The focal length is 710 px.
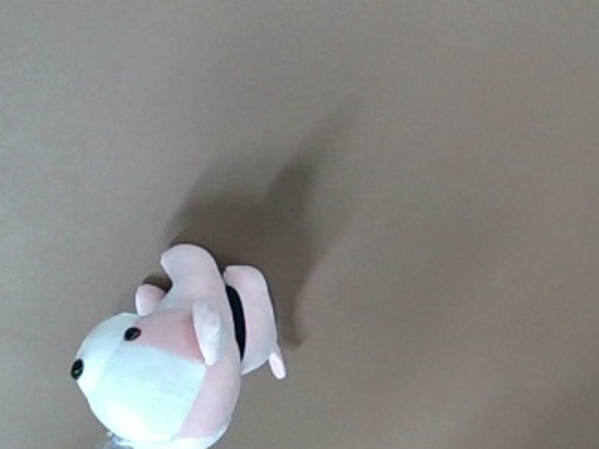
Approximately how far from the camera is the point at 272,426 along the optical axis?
68.7cm

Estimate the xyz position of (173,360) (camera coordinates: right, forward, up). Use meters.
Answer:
(-0.082, 0.477, -0.089)

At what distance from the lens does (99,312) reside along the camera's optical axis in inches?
24.52

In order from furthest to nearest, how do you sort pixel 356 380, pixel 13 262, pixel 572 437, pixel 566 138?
pixel 572 437
pixel 356 380
pixel 13 262
pixel 566 138

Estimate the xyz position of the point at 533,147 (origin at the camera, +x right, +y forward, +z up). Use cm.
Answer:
(19.1, 56.2, 6.3)

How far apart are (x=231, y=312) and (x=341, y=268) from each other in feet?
0.348

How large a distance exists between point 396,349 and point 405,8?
0.306 metres

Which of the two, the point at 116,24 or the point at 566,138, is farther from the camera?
the point at 566,138

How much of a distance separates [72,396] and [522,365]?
42.0cm

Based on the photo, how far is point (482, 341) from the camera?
649mm

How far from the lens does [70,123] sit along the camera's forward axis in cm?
54.7

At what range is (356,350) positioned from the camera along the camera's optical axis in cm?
64.9

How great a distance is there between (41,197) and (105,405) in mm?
188

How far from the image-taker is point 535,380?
0.673 m

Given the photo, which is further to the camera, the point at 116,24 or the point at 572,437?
the point at 572,437

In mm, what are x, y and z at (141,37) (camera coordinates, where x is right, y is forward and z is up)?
(-110, 519, 132)

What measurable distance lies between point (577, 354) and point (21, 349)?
50.9 centimetres

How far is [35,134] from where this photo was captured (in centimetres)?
55.1

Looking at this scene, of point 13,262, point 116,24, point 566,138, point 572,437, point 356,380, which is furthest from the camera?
point 572,437

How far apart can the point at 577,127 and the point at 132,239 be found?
14.64 inches

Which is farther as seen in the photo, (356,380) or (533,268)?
(356,380)

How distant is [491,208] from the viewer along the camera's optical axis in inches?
23.08

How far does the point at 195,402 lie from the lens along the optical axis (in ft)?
1.561
